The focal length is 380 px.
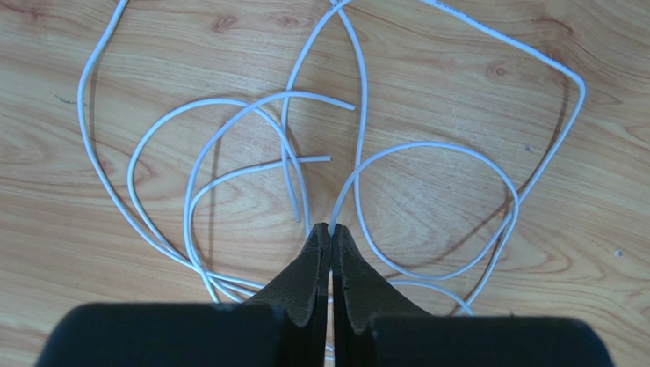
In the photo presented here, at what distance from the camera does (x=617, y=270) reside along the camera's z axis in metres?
0.166

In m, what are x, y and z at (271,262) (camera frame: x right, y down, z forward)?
(-0.024, 0.036, 0.172)

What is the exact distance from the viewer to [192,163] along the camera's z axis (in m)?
0.153

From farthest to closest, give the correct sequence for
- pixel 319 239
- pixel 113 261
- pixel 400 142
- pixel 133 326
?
pixel 113 261, pixel 400 142, pixel 319 239, pixel 133 326

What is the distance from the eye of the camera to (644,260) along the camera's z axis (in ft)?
0.533

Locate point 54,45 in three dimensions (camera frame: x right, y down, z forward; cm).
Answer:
(-9.6, -4.9, 13.6)

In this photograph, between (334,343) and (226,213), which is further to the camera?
(226,213)

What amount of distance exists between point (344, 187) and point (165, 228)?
81mm

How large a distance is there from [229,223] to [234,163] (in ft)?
0.094

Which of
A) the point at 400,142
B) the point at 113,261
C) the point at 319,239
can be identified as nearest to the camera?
the point at 319,239

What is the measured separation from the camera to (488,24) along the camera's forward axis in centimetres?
12.5

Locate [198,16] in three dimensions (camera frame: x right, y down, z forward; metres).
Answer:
(-0.043, -0.056, 0.129)

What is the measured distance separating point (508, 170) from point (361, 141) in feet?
0.196

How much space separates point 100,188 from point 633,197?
0.220 m

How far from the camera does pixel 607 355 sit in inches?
1.20

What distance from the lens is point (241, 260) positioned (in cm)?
17.2

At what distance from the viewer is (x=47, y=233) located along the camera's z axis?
17.2cm

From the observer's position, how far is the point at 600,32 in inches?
4.90

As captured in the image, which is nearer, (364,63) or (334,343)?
(334,343)

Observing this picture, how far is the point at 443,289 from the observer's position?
17.4 centimetres

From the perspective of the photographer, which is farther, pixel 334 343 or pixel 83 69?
pixel 83 69

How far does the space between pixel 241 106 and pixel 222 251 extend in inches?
2.65

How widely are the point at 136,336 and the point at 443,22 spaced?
0.128m
